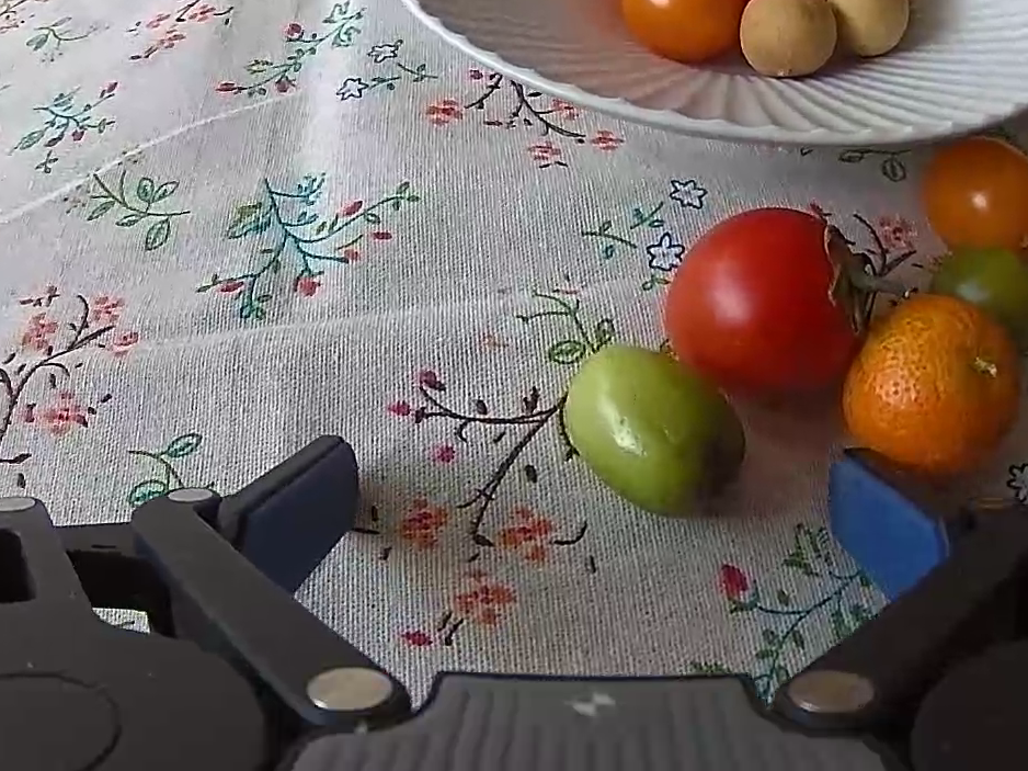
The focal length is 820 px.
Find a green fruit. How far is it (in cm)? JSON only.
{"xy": [653, 427], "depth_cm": 11.6}
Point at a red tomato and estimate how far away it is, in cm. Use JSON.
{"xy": [766, 298], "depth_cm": 12.2}
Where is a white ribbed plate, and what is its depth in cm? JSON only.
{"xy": [507, 9], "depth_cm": 18.1}
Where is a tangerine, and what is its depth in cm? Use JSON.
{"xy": [932, 384], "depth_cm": 11.6}
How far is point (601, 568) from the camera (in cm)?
12.0
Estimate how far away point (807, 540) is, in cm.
12.3
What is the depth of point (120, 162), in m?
0.178
